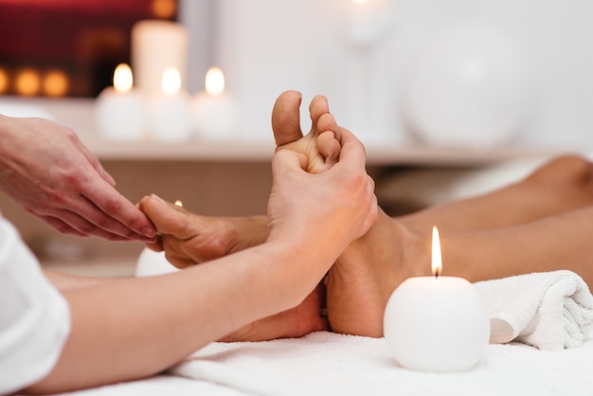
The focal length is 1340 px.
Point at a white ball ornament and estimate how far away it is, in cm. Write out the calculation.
Location: (468, 89)
Edges: (408, 126), (524, 54)
Span in pixels = √((524 - 408)² + (126 - 54)²) = 137 px
Actual span ≈ 24.0 cm
Distance from the camera = focal length · actual span / span in pixels = 1340 · 24.0 / 137 = 234.7 cm
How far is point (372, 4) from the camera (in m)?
2.42
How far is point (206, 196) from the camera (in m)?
2.42
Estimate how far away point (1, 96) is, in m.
2.34
